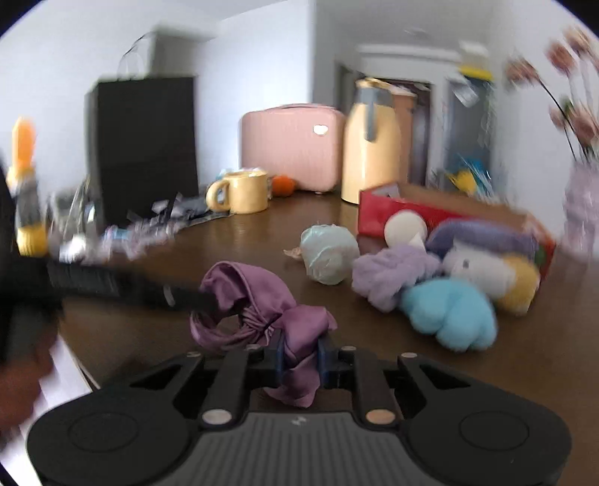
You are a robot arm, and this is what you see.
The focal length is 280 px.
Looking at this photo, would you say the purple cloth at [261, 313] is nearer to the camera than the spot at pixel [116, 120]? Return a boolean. true
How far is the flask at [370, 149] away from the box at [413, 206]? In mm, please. approx. 263 millimeters
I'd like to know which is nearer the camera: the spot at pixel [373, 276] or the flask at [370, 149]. the spot at pixel [373, 276]
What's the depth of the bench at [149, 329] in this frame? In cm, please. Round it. approx. 23 centimeters
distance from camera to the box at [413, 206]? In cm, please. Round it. approx. 39 centimeters
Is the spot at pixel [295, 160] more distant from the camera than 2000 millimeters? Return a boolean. false
